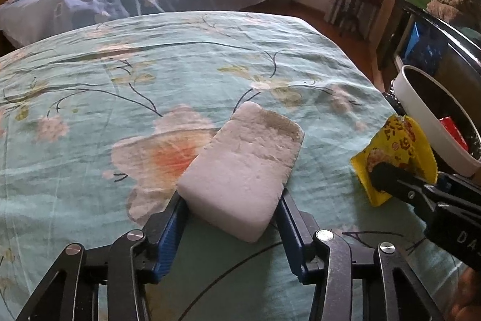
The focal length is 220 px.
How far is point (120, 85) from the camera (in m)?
0.196
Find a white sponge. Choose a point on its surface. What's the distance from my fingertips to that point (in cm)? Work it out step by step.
Where the fingertips would meet: at (229, 196), depth ≈ 13.1 cm
White sponge: at (233, 186), depth ≈ 10.5 cm
Forward = object depth − fingertip depth = 10.5 − 13.1 = -2.6 cm
Right of the fingertips ≈ 0.2 cm
Down from the fingertips ≈ -1.2 cm
Straight-line distance = √(forward² + right² + down²) = √((-2.6)² + 0.2² + (-1.2)²) = 2.9 cm
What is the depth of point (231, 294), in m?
0.093
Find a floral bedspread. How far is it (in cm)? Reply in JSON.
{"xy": [80, 142], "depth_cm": 14.6}
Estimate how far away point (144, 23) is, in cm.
30.3
